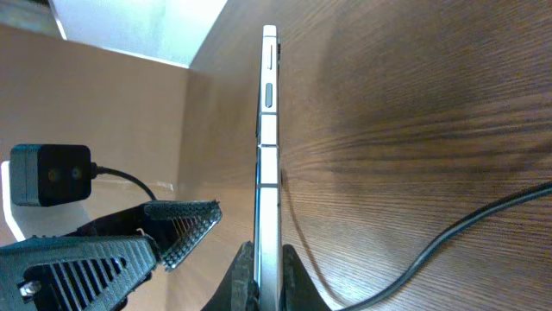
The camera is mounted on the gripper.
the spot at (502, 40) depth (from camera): 14.7 cm.
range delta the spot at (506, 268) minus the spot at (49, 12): -61.1 cm.
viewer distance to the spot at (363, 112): 22.7 cm.
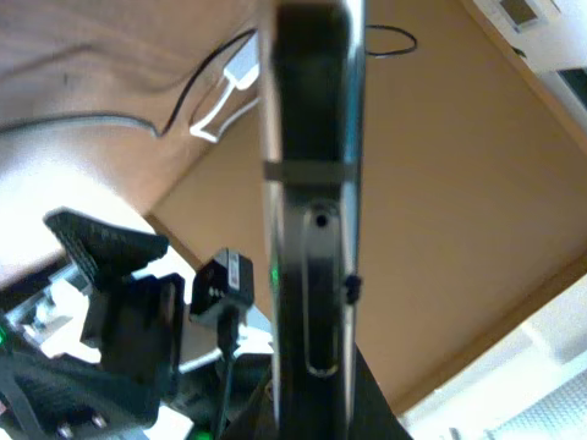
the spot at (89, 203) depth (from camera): 46.3 cm.
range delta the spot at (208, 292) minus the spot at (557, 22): -29.9 cm.
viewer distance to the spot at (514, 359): 290.7 cm.
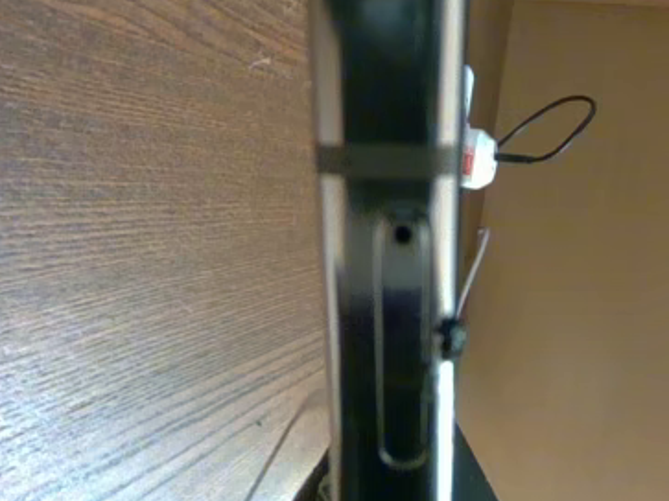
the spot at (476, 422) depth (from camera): 90.8 cm.
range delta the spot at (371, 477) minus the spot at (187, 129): -16.4 cm.
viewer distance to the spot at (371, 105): 5.1 cm.
